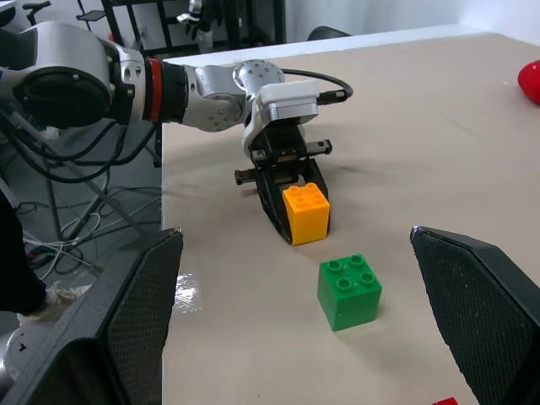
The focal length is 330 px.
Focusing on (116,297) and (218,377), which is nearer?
(116,297)

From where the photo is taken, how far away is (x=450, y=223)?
291mm

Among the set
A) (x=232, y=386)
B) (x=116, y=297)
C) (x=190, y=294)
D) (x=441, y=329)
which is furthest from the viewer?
(x=190, y=294)

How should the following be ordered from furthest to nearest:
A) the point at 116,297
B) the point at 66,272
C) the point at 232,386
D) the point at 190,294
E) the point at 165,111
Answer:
the point at 66,272
the point at 165,111
the point at 190,294
the point at 232,386
the point at 116,297

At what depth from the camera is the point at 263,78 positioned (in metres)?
0.33

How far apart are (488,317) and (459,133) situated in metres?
0.41

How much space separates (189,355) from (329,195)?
0.20 m

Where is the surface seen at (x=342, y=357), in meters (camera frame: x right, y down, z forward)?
(0.046, 0.095, 0.203)

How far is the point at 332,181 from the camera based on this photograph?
35.0 centimetres

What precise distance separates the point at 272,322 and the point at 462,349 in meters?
0.16

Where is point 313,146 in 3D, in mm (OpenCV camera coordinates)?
(44, -51, 310)

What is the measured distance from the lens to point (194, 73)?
321mm

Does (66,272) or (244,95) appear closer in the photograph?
(244,95)

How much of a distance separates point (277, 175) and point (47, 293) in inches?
40.20

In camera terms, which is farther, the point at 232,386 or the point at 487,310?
the point at 232,386

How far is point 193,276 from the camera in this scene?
26.0 centimetres

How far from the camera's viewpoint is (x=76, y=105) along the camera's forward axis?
263 mm

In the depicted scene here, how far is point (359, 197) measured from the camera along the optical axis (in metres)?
0.33

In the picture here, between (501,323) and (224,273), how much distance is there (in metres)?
0.21

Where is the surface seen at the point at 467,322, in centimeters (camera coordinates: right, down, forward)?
(4.5, 2.7, 7.4)

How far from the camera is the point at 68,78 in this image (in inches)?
9.70

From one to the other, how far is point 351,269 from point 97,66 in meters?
0.25

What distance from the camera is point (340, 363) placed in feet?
0.66
